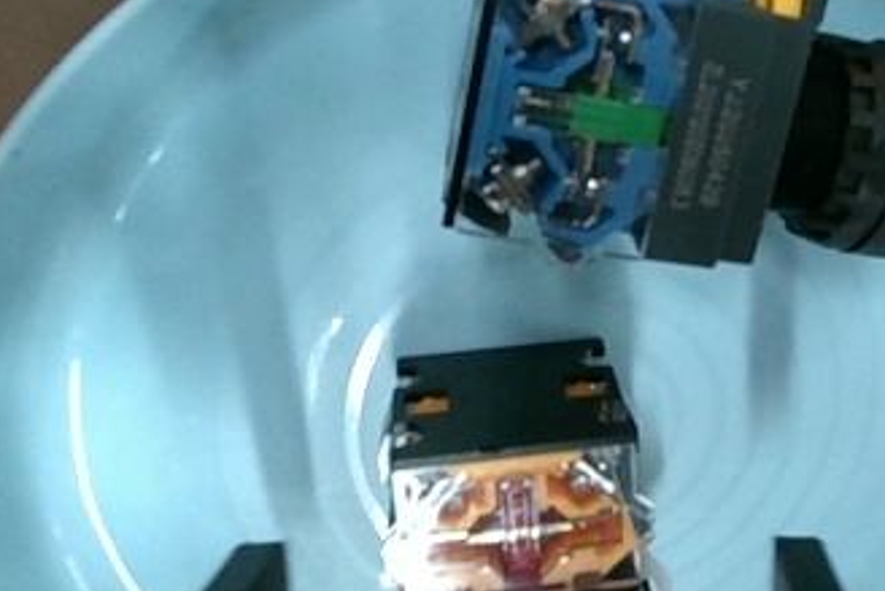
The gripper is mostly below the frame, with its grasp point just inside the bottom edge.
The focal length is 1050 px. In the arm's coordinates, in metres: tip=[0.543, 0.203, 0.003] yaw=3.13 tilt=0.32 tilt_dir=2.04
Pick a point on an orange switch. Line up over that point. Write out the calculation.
Orange switch: at (516, 562)
Going straight down, the gripper lands at: (533, 579)
Gap right in the image ≈ -0.002 m
Gap up in the image ≈ 0.018 m
Image right, in the arm's axes = (cos(yaw), sin(yaw)) = (cos(3.13), sin(3.13)) = (-1.000, 0.012)
Image up, in the arm's axes = (-sin(yaw), cos(yaw)) = (-0.012, -1.000)
Move = gap right × image right + gap up × image up = -0.002 × (-1.000, 0.012) + 0.018 × (-0.012, -1.000) = (0.002, -0.018) m
Goal = tip + move = (0.543, 0.203) + (0.002, -0.018) = (0.545, 0.185) m
Length of the move = √(0.002² + (-0.018)²) = 0.018 m
Lined up before the move (within 0.02 m)? 0.018 < 0.02, so yes
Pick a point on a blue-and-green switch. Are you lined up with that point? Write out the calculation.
Blue-and-green switch: at (646, 103)
Going straight down, the gripper lands at: (533, 579)
Gap right in the image ≈ 0.016 m
Gap up in the image ≈ 0.080 m
Image right, in the arm's axes = (cos(yaw), sin(yaw)) = (cos(3.13), sin(3.13)) = (-1.000, 0.012)
Image up, in the arm's axes = (-sin(yaw), cos(yaw)) = (-0.012, -1.000)
Move = gap right × image right + gap up × image up = 0.016 × (-1.000, 0.012) + 0.080 × (-0.012, -1.000) = (-0.017, -0.080) m
Goal = tip + move = (0.543, 0.203) + (-0.017, -0.080) = (0.526, 0.123) m
Length of the move = √((-0.017)² + (-0.080)²) = 0.082 m
Lined up (within 0.02 m)? 0.082 ≥ 0.02, so no
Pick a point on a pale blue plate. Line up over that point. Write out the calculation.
Pale blue plate: at (136, 338)
Going straight down, the gripper lands at: (533, 579)
Gap right in the image ≈ -0.054 m
Gap up in the image ≈ 0.042 m
Image right, in the arm's axes = (cos(yaw), sin(yaw)) = (cos(3.13), sin(3.13)) = (-1.000, 0.012)
Image up, in the arm's axes = (-sin(yaw), cos(yaw)) = (-0.012, -1.000)
Move = gap right × image right + gap up × image up = -0.054 × (-1.000, 0.012) + 0.042 × (-0.012, -1.000) = (0.053, -0.043) m
Goal = tip + move = (0.543, 0.203) + (0.053, -0.043) = (0.596, 0.160) m
Length of the move = √(0.053² + (-0.043)²) = 0.068 m
Lined up before the move (within 0.02 m)? 0.068 ≥ 0.02, so no
